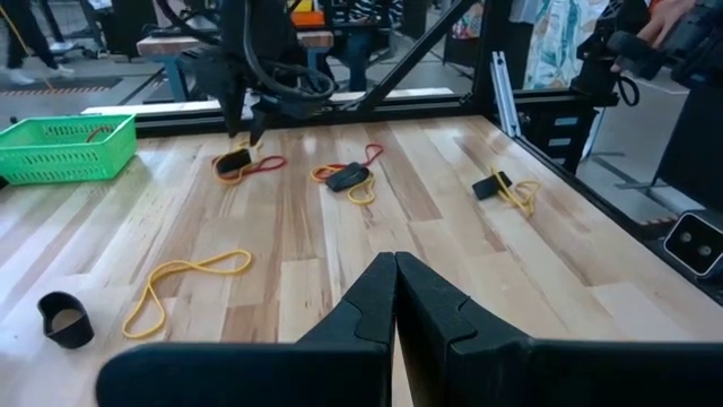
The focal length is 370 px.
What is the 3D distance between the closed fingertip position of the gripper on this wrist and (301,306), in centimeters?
21.4

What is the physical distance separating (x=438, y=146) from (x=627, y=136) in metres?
2.74

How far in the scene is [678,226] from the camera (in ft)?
1.07

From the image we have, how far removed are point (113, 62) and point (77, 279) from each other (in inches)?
213.33

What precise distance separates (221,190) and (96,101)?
12.497ft

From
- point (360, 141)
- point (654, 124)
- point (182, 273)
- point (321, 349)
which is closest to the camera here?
point (321, 349)

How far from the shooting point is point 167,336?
280 millimetres

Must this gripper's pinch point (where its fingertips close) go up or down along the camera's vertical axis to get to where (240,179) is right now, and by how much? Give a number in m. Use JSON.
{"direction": "up", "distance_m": 0.056}

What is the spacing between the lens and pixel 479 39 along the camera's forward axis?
0.62m

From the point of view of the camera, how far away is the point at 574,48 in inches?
92.36

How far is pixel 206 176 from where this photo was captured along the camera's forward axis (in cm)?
49.1

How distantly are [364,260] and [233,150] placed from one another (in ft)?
1.04

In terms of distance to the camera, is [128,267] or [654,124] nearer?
[128,267]

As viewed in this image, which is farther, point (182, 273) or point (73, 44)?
point (73, 44)

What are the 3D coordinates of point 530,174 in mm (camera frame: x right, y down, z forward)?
(222, -43, 487)

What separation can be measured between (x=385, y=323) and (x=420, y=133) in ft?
1.86

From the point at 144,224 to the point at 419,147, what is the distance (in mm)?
380

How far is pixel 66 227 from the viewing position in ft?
1.30

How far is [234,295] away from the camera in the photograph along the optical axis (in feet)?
1.03

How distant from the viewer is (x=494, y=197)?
1.450ft

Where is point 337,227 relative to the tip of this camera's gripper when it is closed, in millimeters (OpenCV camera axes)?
(-39, 4, 286)

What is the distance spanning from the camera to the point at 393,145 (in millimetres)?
568

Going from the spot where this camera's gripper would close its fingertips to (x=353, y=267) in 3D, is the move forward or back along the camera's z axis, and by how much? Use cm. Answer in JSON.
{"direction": "forward", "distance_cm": 23.3}

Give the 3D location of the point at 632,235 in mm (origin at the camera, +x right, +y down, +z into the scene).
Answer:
(280, 30, 378)

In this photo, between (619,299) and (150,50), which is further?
(150,50)

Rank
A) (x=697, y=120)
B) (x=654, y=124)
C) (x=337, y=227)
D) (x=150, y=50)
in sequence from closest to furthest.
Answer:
(x=337, y=227)
(x=150, y=50)
(x=697, y=120)
(x=654, y=124)

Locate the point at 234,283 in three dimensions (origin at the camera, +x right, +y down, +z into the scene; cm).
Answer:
(-11.6, 6.8, 32.7)
